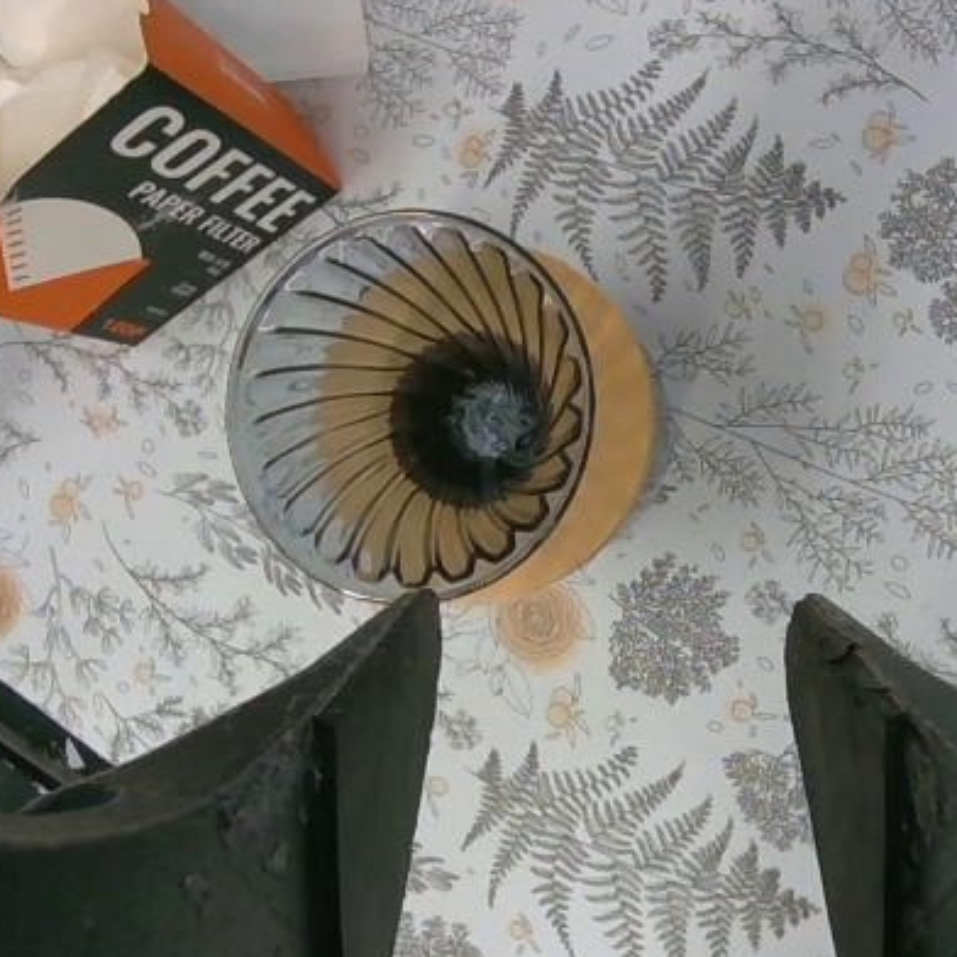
To line the gripper up with the orange box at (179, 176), it needs to move 0.169 m left.
In the gripper's forward direction, the gap from the tips to the orange box measures 0.256 m.
